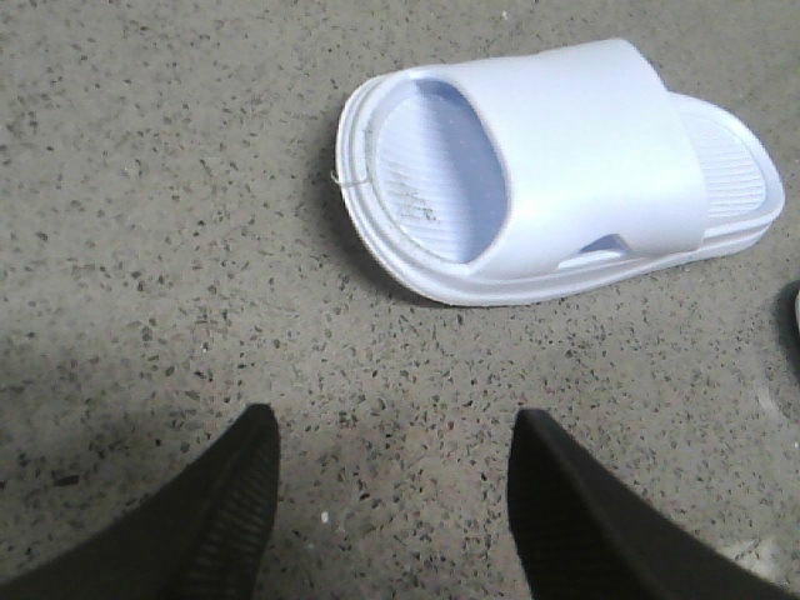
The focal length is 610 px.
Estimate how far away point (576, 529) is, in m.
0.083
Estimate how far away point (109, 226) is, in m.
0.180
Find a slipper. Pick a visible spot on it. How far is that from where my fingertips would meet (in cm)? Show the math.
Where the fingertips would meet: pixel (398, 450), depth ≈ 11.6 cm
Slipper: pixel (520, 180), depth ≈ 19.5 cm
Forward = object depth - fingertip depth = 19.5 - 11.6 = 7.9 cm
Right of the fingertips ≈ 3.8 cm
Down from the fingertips ≈ -6.3 cm
Distance = sqrt(forward^2 + right^2 + down^2) = sqrt(7.9^2 + 3.8^2 + (-6.3)^2) = 10.8 cm
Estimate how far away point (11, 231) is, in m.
0.168
